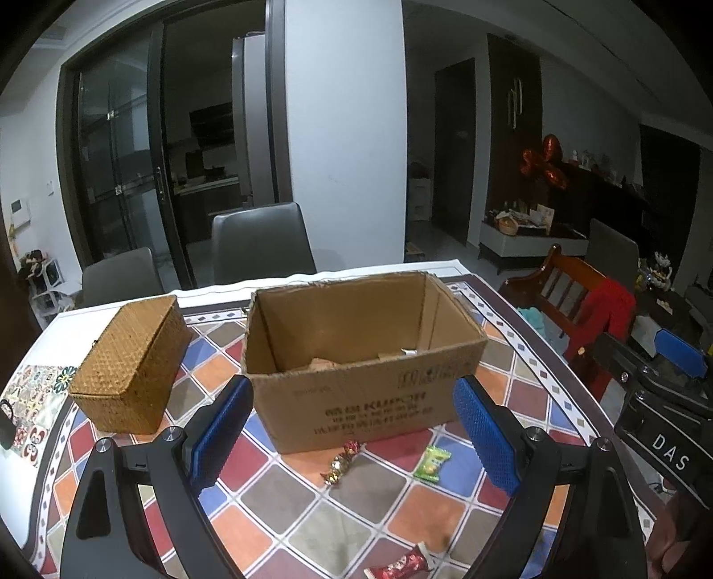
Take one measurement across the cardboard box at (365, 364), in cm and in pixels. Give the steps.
Real span: about 19.9 cm
Edges: (355, 279), (374, 439)
Span in the image = sqrt((374 - 355)^2 + (439 - 279)^2) = 161 px
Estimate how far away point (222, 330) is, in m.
0.509
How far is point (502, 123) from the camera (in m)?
1.794
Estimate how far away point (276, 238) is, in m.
1.013
